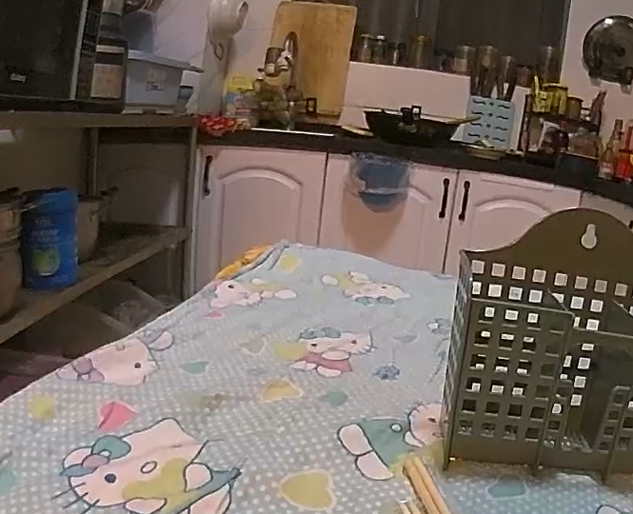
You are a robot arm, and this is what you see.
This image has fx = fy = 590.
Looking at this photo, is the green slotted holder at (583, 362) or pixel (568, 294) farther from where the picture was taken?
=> Seen from the camera, of the green slotted holder at (583, 362) and pixel (568, 294) the further one is pixel (568, 294).
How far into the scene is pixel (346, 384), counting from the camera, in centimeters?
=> The range from the camera to pixel (346, 384) is 43.8 centimeters.
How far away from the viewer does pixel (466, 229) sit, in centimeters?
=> Looking through the camera, pixel (466, 229) is about 180.6 centimeters away.
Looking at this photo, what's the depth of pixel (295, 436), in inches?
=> Pixel (295, 436) is at a depth of 14.0 inches.
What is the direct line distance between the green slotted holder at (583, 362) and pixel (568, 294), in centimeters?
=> Measured in 3D, the distance from the green slotted holder at (583, 362) to pixel (568, 294) is 6.3 centimeters.
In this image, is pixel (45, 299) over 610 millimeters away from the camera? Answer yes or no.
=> yes
